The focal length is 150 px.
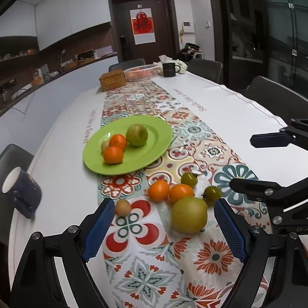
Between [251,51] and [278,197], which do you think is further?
[251,51]

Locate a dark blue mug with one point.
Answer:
(23, 192)

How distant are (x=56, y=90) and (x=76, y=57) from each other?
0.610m

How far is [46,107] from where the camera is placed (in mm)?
1204

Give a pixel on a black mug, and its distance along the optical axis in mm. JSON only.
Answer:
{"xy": [170, 69], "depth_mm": 824}

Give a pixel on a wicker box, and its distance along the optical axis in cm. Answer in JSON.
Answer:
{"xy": [113, 79], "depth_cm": 80.7}

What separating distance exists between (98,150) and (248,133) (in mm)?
390

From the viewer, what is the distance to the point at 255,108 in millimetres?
425

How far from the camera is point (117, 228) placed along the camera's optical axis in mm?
200

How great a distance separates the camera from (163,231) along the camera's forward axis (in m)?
0.186

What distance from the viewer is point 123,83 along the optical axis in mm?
847

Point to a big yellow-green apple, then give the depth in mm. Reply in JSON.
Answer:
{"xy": [189, 215], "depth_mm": 157}

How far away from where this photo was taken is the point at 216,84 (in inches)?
25.90

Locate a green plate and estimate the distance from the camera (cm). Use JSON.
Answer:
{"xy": [142, 161], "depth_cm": 27.6}

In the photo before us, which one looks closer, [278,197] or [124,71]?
[278,197]

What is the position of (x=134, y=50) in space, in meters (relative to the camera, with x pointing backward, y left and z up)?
(-1.894, 0.347, 1.663)

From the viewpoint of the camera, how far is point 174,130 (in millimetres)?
370

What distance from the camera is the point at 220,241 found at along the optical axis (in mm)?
158

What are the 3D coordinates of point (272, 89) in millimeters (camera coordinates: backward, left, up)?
(-382, -449, 259)

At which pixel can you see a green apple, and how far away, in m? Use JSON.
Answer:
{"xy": [137, 135], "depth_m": 0.306}

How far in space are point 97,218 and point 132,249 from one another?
0.125 m
